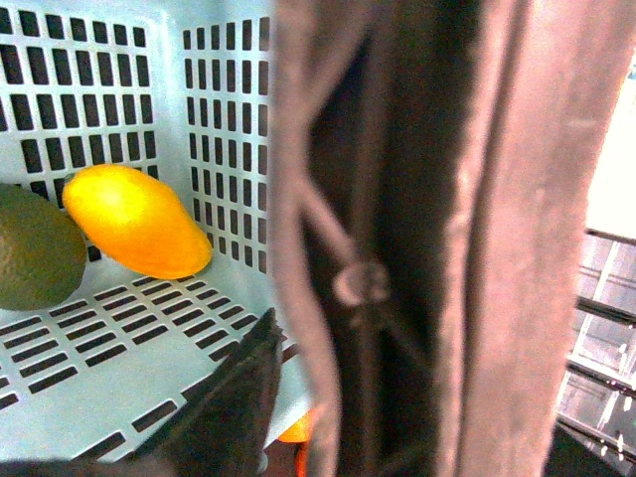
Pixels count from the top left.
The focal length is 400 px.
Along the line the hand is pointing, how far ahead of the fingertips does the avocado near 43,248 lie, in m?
About 0.107 meters, forward only.

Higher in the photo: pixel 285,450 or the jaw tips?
The jaw tips are higher in the photo.

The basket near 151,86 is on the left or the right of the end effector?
The answer is left.

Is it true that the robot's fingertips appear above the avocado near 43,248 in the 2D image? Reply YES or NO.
NO.

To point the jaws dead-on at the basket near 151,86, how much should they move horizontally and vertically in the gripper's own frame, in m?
To line the gripper up with the basket near 151,86 in its own frame, it should move 0.134 meters to the left and 0.023 meters up.

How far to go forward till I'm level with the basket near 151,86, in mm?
Approximately 241 millimeters.

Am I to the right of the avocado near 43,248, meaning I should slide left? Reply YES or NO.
YES

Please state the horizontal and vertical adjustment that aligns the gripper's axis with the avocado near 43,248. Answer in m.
The gripper should go 0.158 meters to the left and 0.040 meters down.

